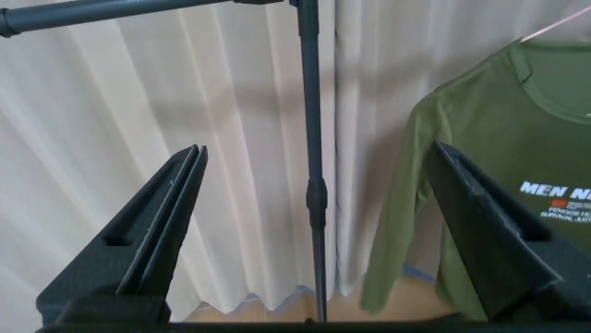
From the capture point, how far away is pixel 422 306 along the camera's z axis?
108.9cm

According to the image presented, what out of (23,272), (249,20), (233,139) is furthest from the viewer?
(23,272)

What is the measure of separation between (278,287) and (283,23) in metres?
0.850

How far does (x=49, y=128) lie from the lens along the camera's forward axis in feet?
1.954

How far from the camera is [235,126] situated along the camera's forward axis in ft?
2.110

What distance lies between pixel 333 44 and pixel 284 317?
97.0 centimetres

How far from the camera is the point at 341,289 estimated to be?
1.110 metres

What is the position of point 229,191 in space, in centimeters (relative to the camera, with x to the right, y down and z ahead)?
(-18.0, 7.1, 83.2)

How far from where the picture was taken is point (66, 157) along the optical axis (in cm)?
63.8

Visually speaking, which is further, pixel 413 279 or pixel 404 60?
pixel 413 279

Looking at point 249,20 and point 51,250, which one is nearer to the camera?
point 249,20

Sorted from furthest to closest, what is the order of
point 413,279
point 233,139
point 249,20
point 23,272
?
1. point 413,279
2. point 23,272
3. point 233,139
4. point 249,20

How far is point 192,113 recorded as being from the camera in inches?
25.87

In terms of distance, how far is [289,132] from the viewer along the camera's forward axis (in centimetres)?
75.1

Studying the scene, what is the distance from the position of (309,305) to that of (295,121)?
2.501 feet

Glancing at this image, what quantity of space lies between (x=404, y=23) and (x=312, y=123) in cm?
36.4

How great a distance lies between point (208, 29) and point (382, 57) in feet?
1.190

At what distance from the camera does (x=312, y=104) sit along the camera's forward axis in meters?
0.376

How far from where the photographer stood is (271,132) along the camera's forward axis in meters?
0.727

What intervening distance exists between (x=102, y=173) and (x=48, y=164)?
4.29 inches

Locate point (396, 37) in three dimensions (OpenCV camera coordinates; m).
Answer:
(0.212, -0.267, 0.614)

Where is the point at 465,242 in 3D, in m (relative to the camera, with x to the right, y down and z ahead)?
(0.065, 0.029, 0.112)

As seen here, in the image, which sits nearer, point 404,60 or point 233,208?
point 404,60
